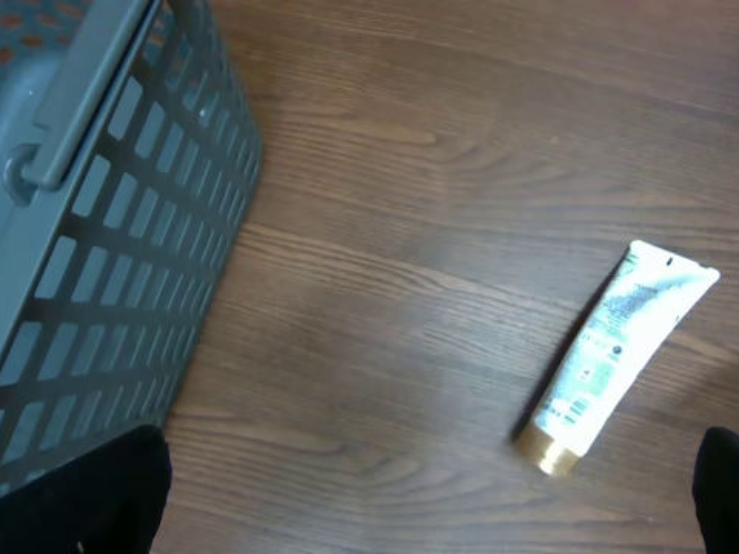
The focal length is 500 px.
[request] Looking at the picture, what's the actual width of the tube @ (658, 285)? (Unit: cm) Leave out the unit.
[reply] 5.6
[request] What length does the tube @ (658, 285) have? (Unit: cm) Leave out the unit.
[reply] 20.9
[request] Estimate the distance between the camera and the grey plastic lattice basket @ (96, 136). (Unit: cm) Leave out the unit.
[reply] 19.0
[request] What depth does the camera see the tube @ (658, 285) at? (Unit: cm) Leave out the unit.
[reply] 41.0
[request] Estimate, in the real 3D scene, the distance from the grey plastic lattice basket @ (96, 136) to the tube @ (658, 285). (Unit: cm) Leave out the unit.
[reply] 39.1
